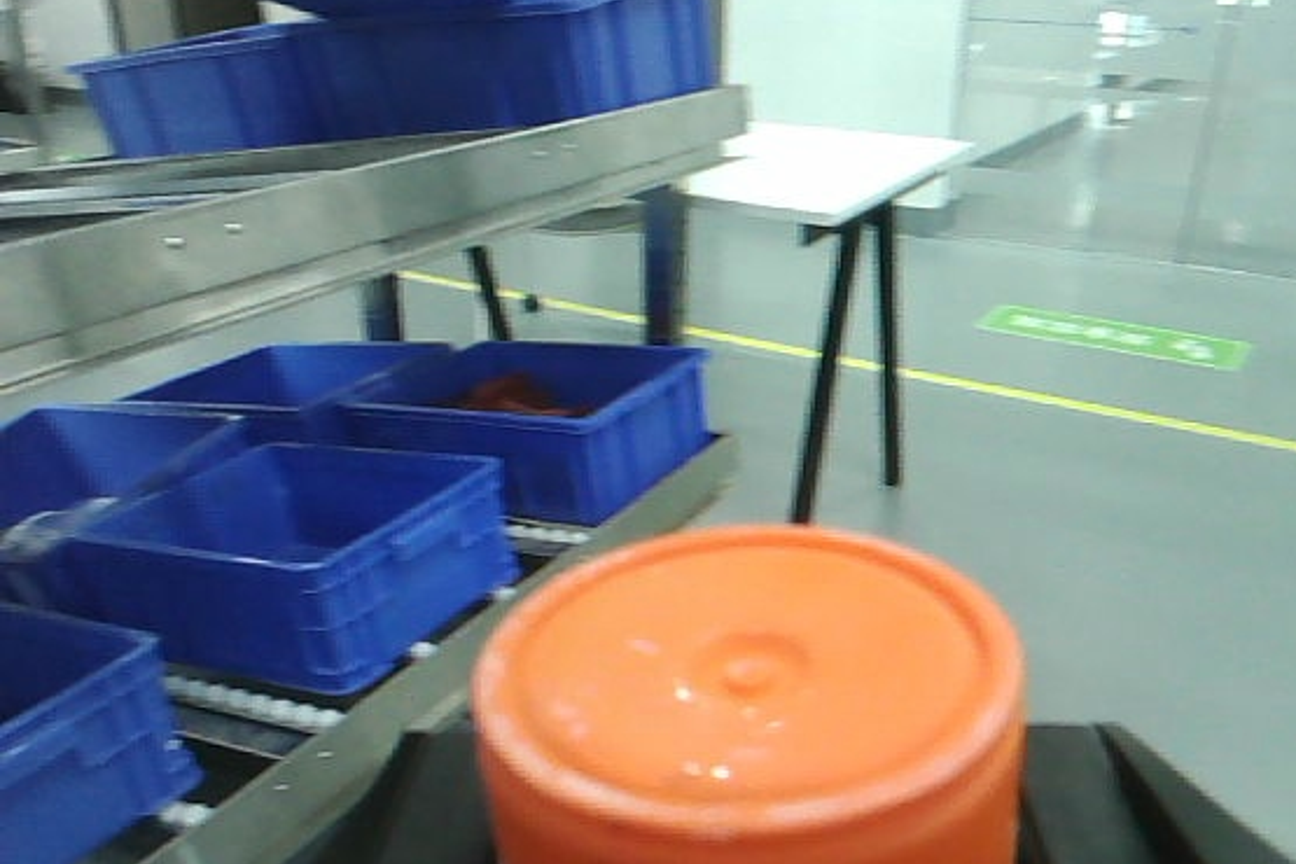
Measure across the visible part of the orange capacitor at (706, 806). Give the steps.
Actual size ~ 4.2 cm
Opposite edges: (489, 806), (1019, 806)
Size in pixels = 1019 - 489 = 530 px
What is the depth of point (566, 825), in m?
0.083
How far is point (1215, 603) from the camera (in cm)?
264.5
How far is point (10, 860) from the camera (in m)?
0.934
